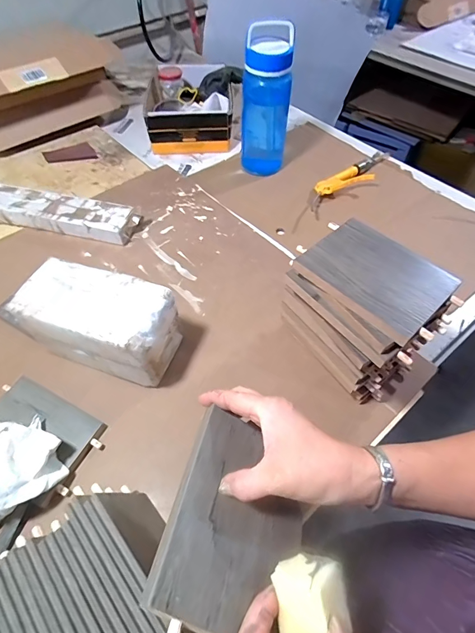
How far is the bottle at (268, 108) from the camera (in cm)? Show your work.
Edge pixels: (272, 20), (260, 176)
Physical span ≈ 34.0 cm
Apparent span = √((272 - 260)² + (176 - 20)²) = 156 px
Focal length ≈ 350 px
Distance = focal length · physical span / apparent span = 350 · 34.0 / 156 = 76.3 cm
